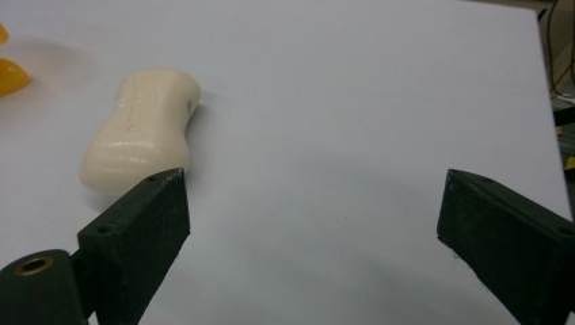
Q: Is the separation between pixel (290, 291) and the camera under 0.2 m?
A: yes
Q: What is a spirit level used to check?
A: Whether a surface is level or plumb
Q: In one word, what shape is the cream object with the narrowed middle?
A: Hourglass
Q: Which is nearest the camera out of pixel (274, 175) and pixel (323, 90)? Tell me briefly.
A: That's pixel (274, 175).
Q: Is it the case that pixel (94, 107) lies farther from the camera than pixel (427, 22)?
A: no
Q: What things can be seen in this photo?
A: There is a cream bar that looks like soap, part of a yellow object, a white tabletop, two dark gripper fingers and some dark clutter beyond the table edge.
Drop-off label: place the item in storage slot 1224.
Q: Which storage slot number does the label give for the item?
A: The label gives storage slot 1224.
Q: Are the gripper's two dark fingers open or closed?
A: The two fingers are open, with a wide gap between them.
Q: Which is the closer of the two, the soap located at (141, 126) or pixel (355, 52)? Tell me briefly.
A: I'd say the soap located at (141, 126).
